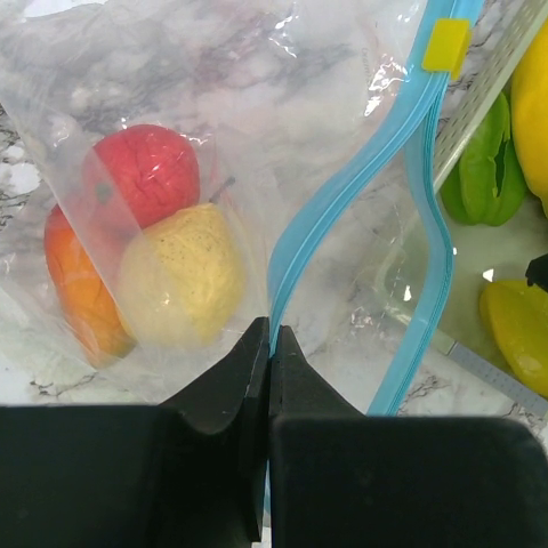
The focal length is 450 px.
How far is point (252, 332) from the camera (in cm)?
12.9
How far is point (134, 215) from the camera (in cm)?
24.6
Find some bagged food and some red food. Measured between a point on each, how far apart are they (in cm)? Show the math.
Bagged food: at (201, 136), depth ≈ 32.3 cm
Red food: at (151, 162), depth ≈ 24.9 cm
Difference in the image plane ≈ 4.1 cm
Depth difference = 32.3 - 24.9 = 7.4 cm
Distance = sqrt(difference in the image plane^2 + depth difference^2) = sqrt(4.1^2 + 7.4^2) = 8.5 cm
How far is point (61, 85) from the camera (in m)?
0.308
